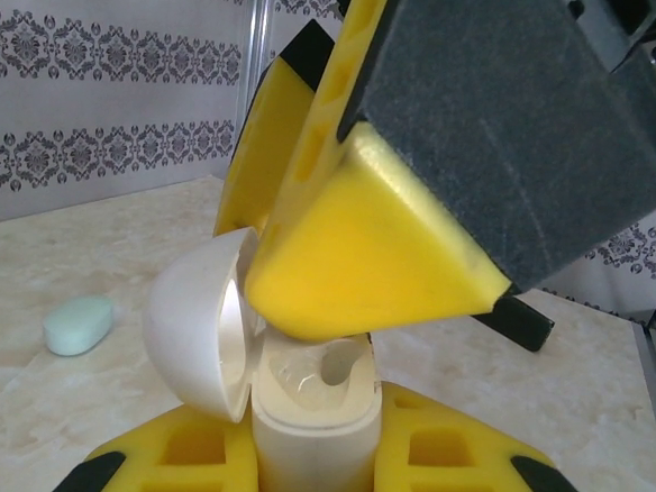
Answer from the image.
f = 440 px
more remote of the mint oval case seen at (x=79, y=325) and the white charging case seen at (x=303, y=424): mint oval case
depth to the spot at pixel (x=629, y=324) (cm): 56.3
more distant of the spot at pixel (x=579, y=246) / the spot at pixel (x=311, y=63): spot at pixel (x=311, y=63)
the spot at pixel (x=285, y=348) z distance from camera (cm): 7.6
